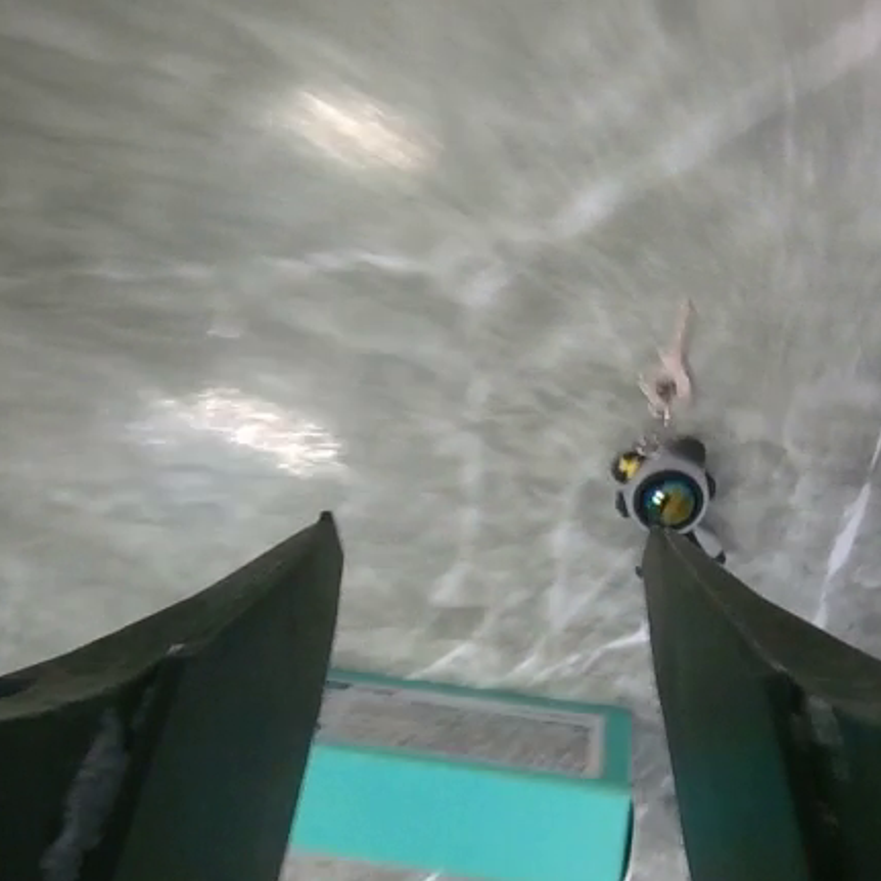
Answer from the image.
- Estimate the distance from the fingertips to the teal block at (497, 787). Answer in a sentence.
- The distance separating the teal block at (497, 787) from the fingertips is 13.0 cm.
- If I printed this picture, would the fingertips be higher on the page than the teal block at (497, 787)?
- Yes.
